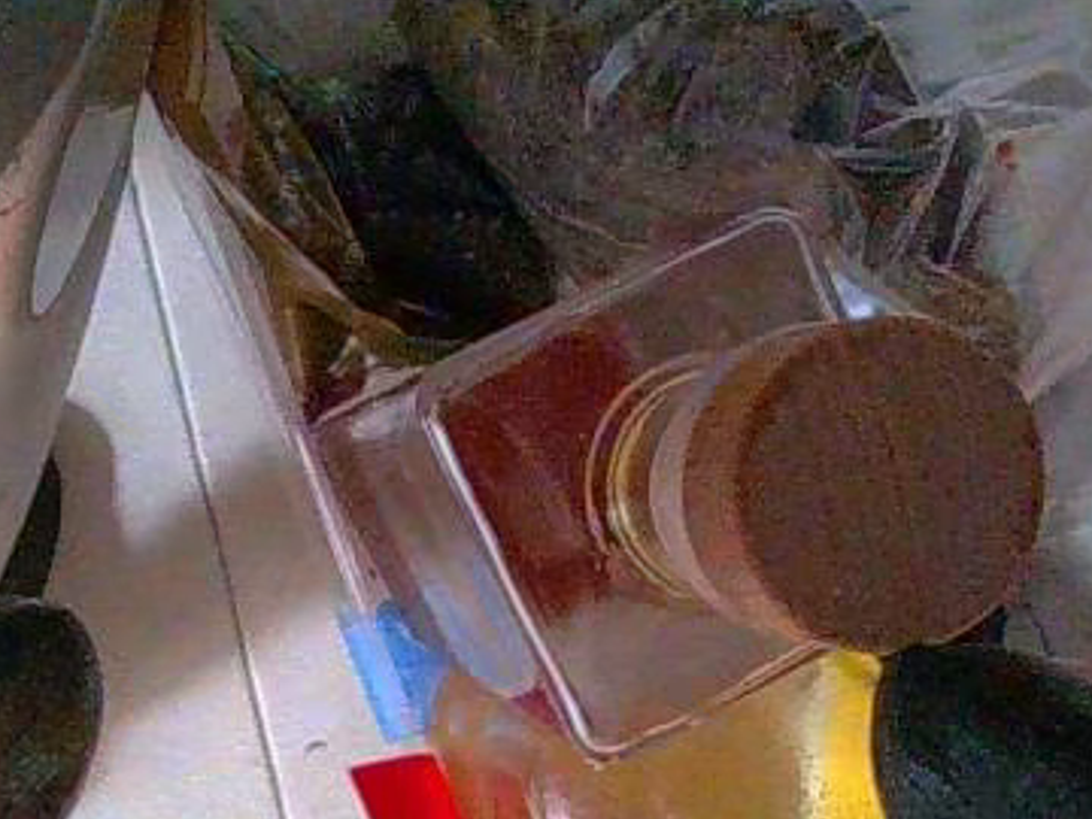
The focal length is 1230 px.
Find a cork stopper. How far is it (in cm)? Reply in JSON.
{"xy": [866, 456], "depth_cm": 10.0}
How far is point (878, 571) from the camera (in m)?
0.101
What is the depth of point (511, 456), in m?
0.141
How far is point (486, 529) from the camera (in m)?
0.142
